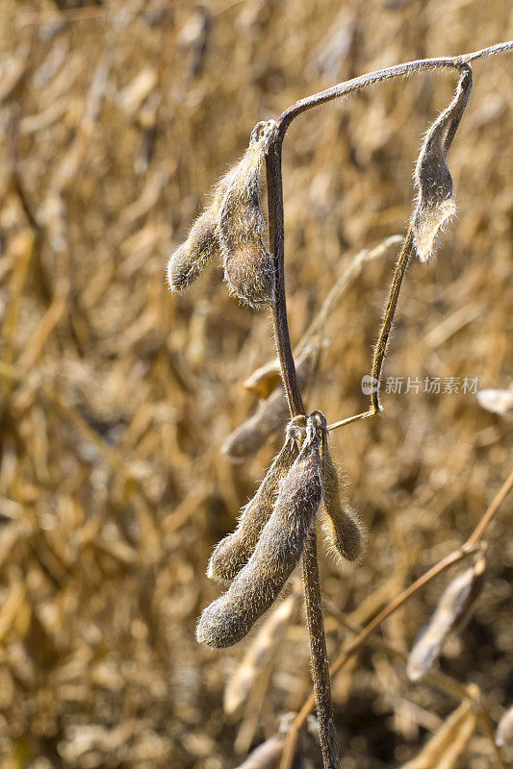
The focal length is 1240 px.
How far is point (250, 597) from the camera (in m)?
0.248
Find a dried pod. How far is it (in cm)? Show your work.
Pixel: (269, 552)
Edges: (219, 646), (314, 423)
Size in the image = √((314 - 219)² + (646 - 423)²) = 242 px
True size ≈ 4.8 cm
Depth = focal length × true size / size in the image = 1240 × 4.8 / 242 = 24.6 cm
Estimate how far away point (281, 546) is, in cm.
24.4
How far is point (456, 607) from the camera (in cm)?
36.0
